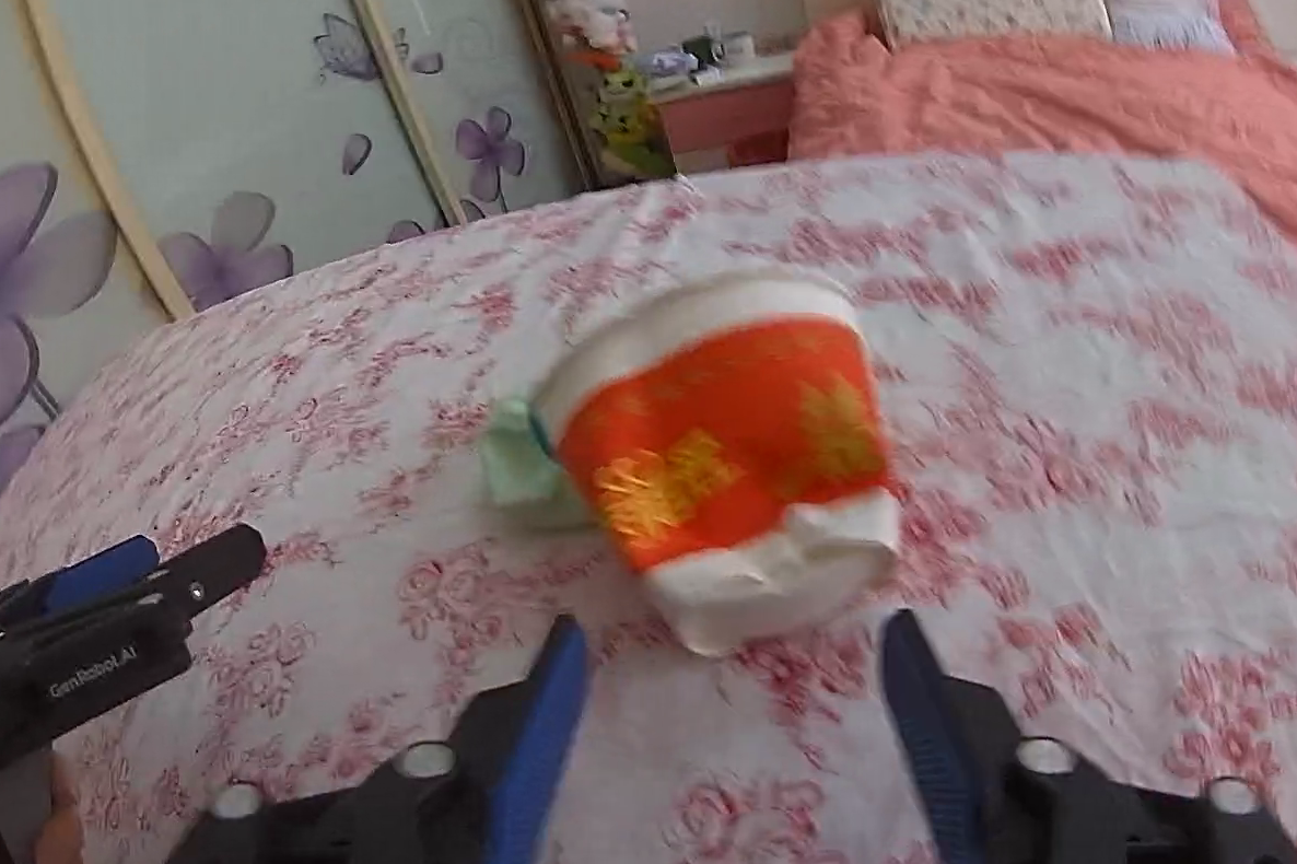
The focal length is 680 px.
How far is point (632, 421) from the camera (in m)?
0.16
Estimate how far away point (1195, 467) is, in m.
0.16
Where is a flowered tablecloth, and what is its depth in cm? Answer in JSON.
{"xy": [1124, 522], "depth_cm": 15.8}
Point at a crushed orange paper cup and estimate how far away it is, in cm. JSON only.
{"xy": [731, 456], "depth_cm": 15.2}
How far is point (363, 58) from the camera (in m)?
1.17
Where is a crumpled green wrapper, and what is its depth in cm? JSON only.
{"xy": [520, 473], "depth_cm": 20.8}
